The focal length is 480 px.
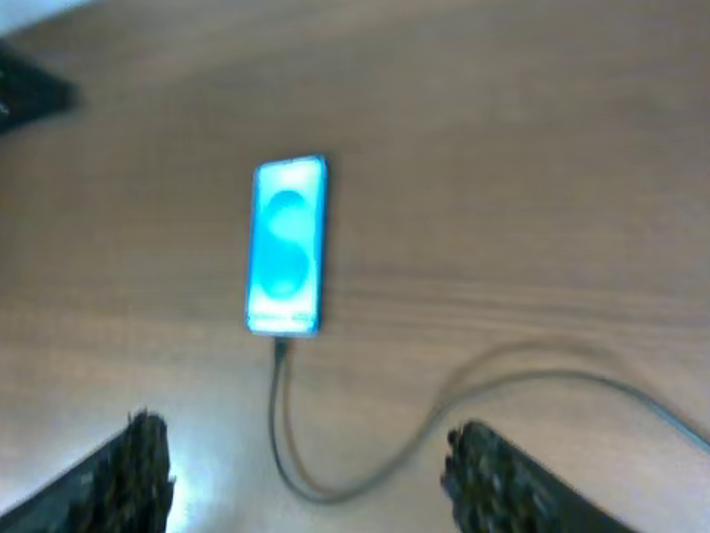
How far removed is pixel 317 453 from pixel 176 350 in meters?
0.181

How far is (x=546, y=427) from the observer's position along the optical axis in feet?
1.107

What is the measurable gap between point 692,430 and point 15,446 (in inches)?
26.34

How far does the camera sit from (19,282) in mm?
593

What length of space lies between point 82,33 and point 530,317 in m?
0.675

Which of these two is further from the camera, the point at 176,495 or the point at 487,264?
the point at 176,495

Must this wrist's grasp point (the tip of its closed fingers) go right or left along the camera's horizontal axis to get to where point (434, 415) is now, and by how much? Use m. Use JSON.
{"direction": "right", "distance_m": 0.067}

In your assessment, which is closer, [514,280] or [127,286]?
[514,280]

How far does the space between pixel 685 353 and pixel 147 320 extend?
46.4 centimetres

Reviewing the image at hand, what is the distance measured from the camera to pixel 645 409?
31.8 cm

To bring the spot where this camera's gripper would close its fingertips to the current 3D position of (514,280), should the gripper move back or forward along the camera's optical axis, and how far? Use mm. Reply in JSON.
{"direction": "forward", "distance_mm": 266}

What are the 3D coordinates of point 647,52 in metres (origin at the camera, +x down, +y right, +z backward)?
(-0.151, 0.205, -0.353)

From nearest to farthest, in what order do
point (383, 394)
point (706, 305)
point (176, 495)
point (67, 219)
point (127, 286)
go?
point (706, 305) < point (383, 394) < point (176, 495) < point (127, 286) < point (67, 219)

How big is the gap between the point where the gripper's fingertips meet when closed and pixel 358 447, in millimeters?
310

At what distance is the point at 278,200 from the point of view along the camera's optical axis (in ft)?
1.448

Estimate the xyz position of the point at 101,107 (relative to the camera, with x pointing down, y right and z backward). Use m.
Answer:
(-0.204, -0.325, -0.587)

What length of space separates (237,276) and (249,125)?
15.7 cm

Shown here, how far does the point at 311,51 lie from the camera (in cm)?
47.0

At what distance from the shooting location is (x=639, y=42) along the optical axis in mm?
355

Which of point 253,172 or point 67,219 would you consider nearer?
point 253,172

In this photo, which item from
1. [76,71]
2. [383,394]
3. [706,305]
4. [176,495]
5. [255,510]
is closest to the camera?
[706,305]

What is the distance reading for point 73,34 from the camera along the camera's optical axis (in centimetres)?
63.7

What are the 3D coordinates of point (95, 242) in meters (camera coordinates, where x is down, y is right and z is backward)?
(-0.029, -0.310, -0.549)

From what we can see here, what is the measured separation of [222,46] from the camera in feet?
1.699

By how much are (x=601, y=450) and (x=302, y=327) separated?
233 millimetres

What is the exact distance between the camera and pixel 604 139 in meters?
0.354

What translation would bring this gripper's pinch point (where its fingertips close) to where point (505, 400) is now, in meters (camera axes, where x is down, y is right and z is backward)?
(0.060, 0.114, -0.255)
